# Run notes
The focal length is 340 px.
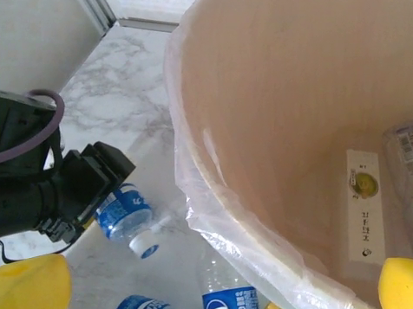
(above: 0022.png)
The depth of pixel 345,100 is 34.2 centimeters.
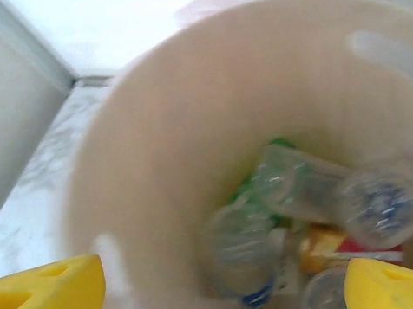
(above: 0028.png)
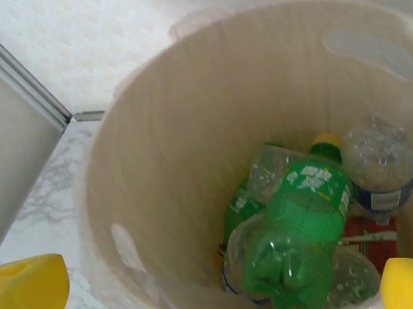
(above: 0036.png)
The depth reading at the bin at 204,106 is 35.3 centimeters.
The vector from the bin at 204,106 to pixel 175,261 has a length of 15.5 centimeters.
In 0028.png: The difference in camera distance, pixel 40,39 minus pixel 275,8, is 49.5 centimeters.
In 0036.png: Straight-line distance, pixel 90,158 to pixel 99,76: 51.4 centimeters.
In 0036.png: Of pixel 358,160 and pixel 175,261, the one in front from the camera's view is pixel 358,160.
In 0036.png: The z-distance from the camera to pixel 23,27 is 65.3 centimeters.
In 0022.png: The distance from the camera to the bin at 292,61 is 27.6 centimeters.
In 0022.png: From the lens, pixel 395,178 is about 34.3 centimeters away.
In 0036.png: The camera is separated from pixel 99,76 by 72.7 centimeters.
